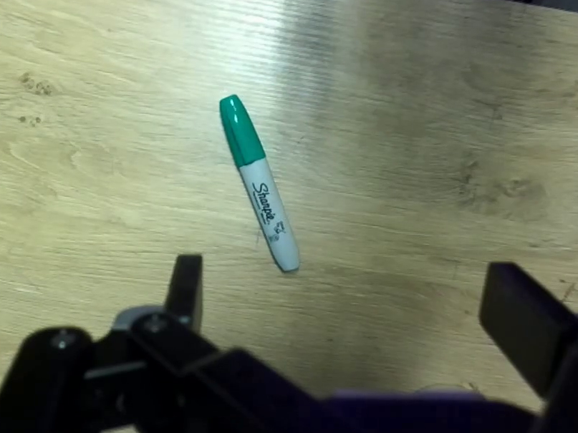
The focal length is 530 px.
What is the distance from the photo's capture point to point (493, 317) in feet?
0.525

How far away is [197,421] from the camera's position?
0.093 m

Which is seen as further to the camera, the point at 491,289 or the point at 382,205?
the point at 382,205

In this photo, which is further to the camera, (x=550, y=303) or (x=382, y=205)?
(x=382, y=205)

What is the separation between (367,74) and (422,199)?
0.103 meters

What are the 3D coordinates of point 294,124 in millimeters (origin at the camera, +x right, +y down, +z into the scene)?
(3, -70, 402)

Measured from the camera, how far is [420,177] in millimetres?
412

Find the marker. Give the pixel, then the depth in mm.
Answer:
(259, 185), 393 mm

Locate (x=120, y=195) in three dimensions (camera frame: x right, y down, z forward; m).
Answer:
(-0.133, -0.017, 0.404)

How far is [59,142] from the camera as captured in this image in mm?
395

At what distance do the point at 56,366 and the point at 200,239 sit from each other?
1.032 feet

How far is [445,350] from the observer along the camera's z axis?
1.421 feet

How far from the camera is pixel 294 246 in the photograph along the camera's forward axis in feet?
1.328

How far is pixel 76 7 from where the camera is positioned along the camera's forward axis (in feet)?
1.258

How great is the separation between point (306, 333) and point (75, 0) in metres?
0.313

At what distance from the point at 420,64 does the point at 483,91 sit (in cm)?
5.0

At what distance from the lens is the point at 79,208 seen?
0.403 m

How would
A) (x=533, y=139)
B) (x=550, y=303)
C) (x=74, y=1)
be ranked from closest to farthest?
1. (x=550, y=303)
2. (x=74, y=1)
3. (x=533, y=139)
